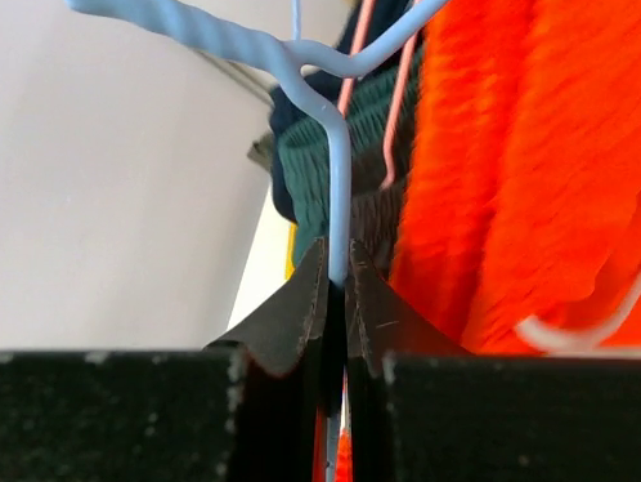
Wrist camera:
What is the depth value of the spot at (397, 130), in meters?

The camera is 0.25 m from the spot at (397, 130).

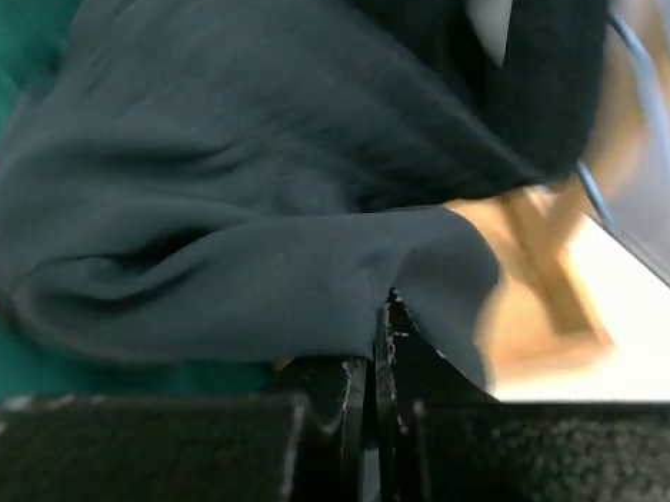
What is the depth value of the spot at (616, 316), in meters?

The camera is 0.55 m from the spot at (616, 316).

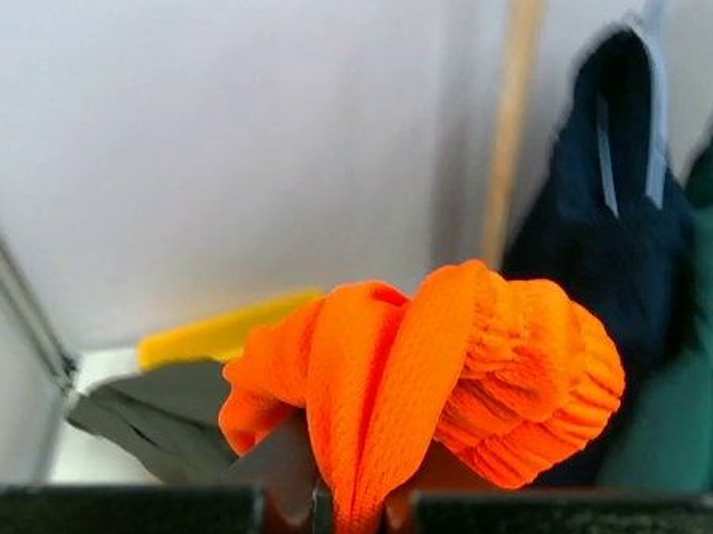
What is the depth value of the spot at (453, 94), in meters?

The camera is 0.65 m from the spot at (453, 94).

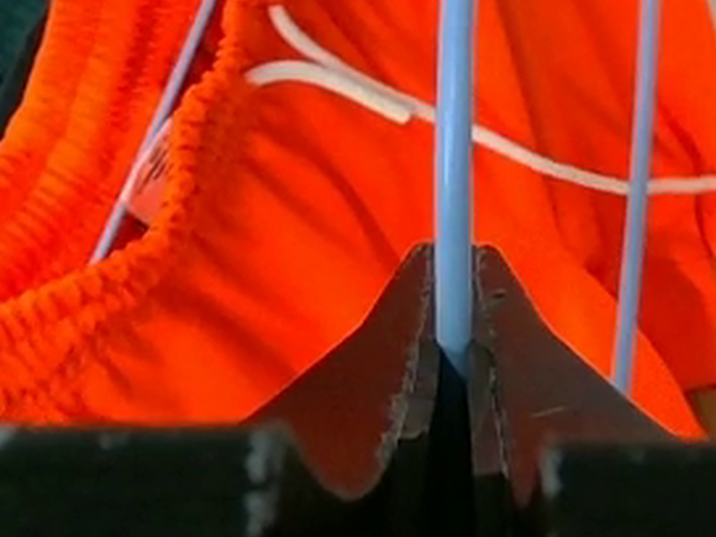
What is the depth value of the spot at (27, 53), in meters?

The camera is 0.35 m from the spot at (27, 53).

